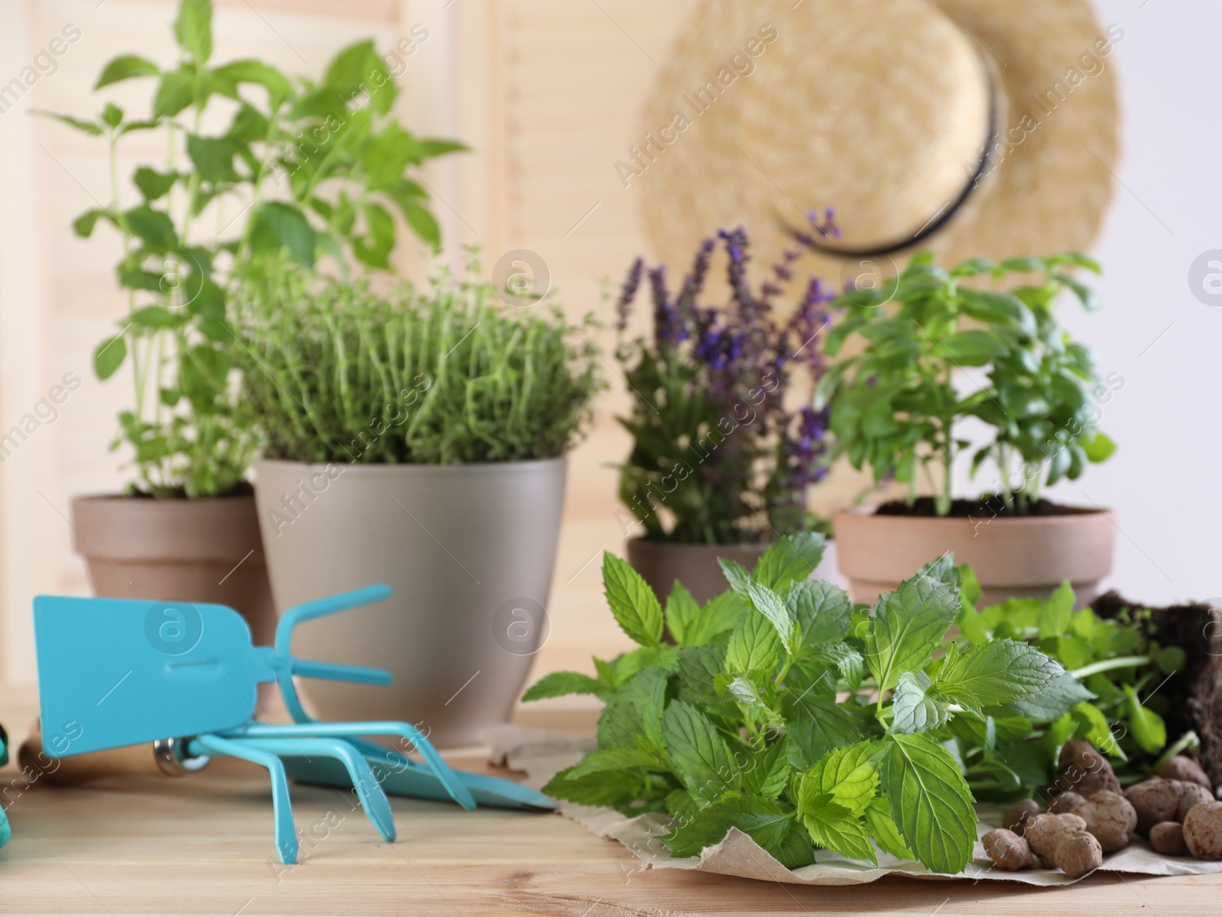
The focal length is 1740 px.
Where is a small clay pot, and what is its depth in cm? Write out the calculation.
Location: (980, 547)
Endpoints: (841, 547), (1111, 552)
Apparent span = √((1111 - 841)² + (552 - 547)²) = 270 px
Physical span ≈ 13.5 cm
Depth = focal length · physical span / apparent span = 1740 · 13.5 / 270 = 87.0 cm
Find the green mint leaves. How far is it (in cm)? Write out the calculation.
Location: (804, 710)
Endpoints: (525, 698), (1089, 698)
Apparent span = 1089 - 525 = 564 px
Physical span ≈ 22.4 cm
Depth = focal length · physical span / apparent span = 1740 · 22.4 / 564 = 69.1 cm
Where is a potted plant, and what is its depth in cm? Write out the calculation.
Location: (417, 483)
Endpoints: (396, 295), (445, 742)
Apparent span = √((445 - 396)² + (742 - 295)²) = 450 px
Physical span ≈ 22.9 cm
Depth = focal length · physical span / apparent span = 1740 · 22.9 / 450 = 88.5 cm
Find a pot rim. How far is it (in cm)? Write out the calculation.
Location: (415, 465)
Endpoints: (254, 465), (563, 462)
Apparent span = √((563 - 254)² + (465 - 462)²) = 309 px
Physical span ≈ 15.7 cm
Depth = focal length · physical span / apparent span = 1740 · 15.7 / 309 = 88.4 cm
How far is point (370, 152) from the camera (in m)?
1.016
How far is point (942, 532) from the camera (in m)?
0.860
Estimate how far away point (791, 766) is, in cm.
68.3
